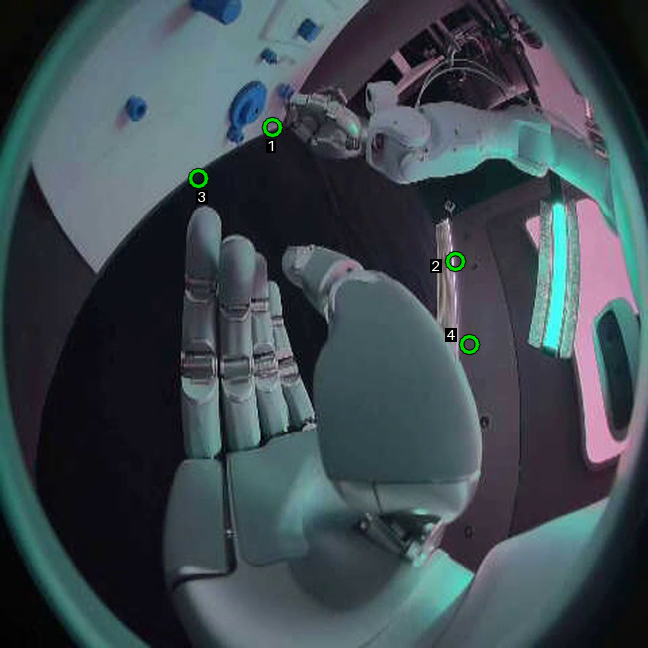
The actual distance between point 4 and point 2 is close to 3.2 ft.
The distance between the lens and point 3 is 0.7 ft.
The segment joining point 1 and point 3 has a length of 0.6 ft.
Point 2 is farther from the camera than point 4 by 1.6 ft.
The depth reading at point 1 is 0.9 ft.
